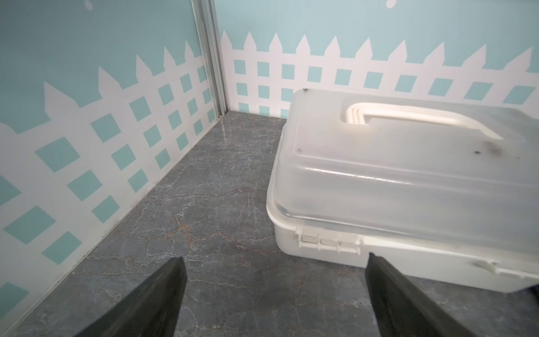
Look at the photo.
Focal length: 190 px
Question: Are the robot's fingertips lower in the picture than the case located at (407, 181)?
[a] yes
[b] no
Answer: [a]

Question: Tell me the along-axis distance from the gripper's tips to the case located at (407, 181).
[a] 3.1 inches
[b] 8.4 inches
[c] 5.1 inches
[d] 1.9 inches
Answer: [d]

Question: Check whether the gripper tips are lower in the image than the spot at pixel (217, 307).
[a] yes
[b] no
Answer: [b]

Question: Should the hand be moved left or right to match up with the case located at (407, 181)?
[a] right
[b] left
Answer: [a]

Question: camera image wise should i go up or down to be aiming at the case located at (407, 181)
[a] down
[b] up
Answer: [b]

